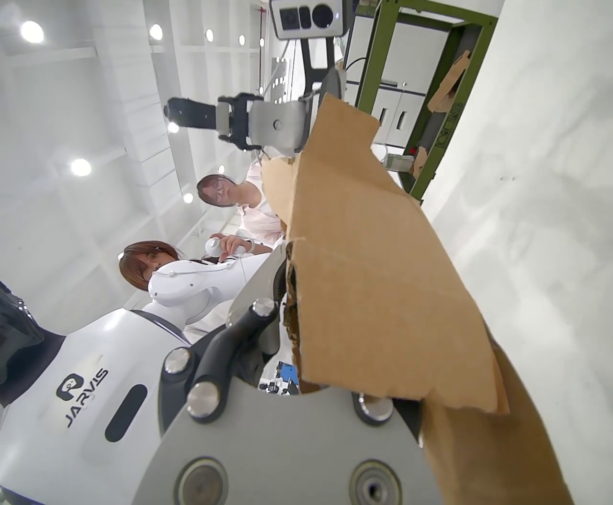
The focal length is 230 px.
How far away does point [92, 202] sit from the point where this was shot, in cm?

about 337.9 cm

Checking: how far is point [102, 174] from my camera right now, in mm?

about 3461 mm

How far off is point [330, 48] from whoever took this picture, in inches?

about 8.2 in

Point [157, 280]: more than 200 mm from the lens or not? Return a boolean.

true

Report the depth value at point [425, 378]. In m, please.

about 0.065 m

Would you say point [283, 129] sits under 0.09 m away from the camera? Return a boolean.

false

